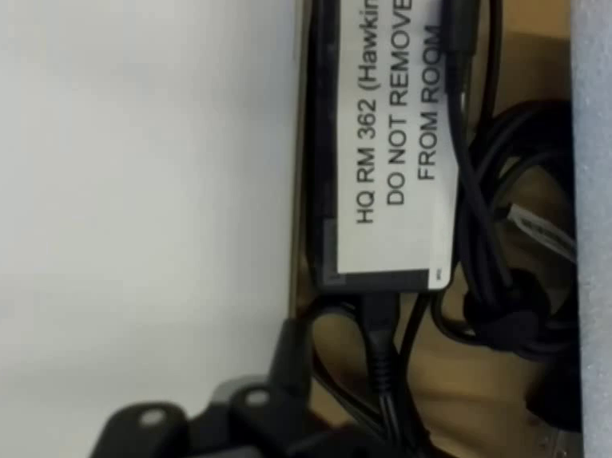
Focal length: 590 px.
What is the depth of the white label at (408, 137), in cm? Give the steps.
Physical span ≈ 3.6 cm
Edges: (336, 137), (450, 137)
Span in the image = 450 − 336 = 114 px
Depth = focal length × physical span ÷ span in the image = 590 × 3.6 ÷ 114 = 18.6 cm
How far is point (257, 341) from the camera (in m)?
0.236
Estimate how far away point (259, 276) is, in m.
0.229
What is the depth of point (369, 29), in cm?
17.8
